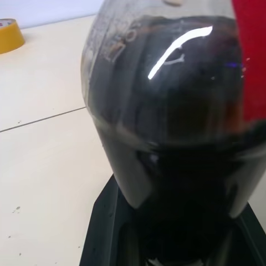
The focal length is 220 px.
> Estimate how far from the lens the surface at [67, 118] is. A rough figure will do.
About 9 inches
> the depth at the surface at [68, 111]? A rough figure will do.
About 9 inches
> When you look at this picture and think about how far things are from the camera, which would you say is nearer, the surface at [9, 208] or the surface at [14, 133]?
The surface at [9, 208]
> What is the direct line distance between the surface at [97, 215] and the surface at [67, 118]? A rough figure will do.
About 7 inches
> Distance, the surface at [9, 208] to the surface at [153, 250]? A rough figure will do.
About 5 inches
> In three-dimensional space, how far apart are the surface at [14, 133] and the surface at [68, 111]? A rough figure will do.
About 2 inches
